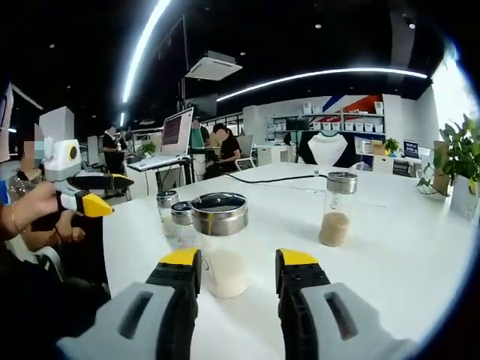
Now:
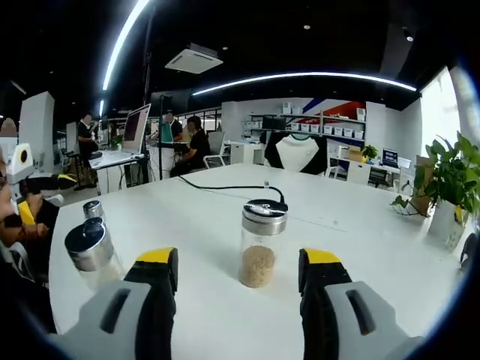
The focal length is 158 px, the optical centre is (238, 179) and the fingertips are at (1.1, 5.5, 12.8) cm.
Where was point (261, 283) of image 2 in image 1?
[339, 242]
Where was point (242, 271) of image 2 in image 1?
[323, 233]
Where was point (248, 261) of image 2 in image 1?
[328, 224]
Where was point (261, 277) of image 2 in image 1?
[340, 236]
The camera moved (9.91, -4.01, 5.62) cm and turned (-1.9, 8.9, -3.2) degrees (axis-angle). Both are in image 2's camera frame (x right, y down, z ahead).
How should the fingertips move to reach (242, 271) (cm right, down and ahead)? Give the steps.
In image 1: (323, 233)
Lens distortion: too large to triangulate
Depth by eye ≈ 19.6 cm
Right of the camera ≈ 0.6 cm
Down from the camera ≈ 13.0 cm
Offset = (right, down, depth) - fingertips = (0.6, 13.0, 19.6) - (1.1, 5.5, 12.8) = (-0.5, 7.5, 6.8) cm
Between the fingers? no
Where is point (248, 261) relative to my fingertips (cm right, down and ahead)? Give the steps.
In image 1: (328, 224)
Lens distortion: too large to triangulate
Depth by eye ≈ 18.5 cm
Right of the camera ≈ 1.3 cm
Down from the camera ≈ 10.7 cm
Offset = (right, down, depth) - fingertips = (1.3, 10.7, 18.5) - (1.1, 5.5, 12.8) = (0.2, 5.2, 5.7) cm
Between the fingers? no
